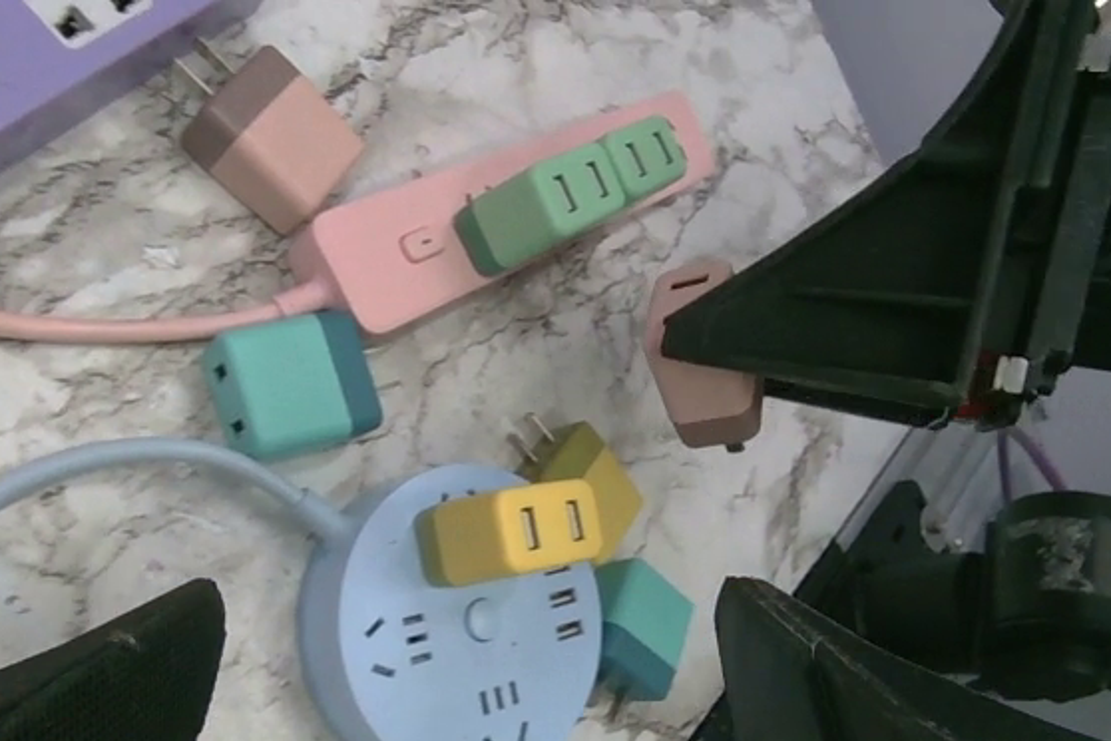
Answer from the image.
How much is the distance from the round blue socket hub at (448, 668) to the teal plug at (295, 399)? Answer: 99mm.
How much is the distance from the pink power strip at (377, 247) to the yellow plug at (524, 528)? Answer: 112mm.
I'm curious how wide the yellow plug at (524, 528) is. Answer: 25mm.
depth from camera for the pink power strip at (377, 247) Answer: 292mm.
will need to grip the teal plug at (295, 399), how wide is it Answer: 50mm.
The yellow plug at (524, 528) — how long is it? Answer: 55mm.
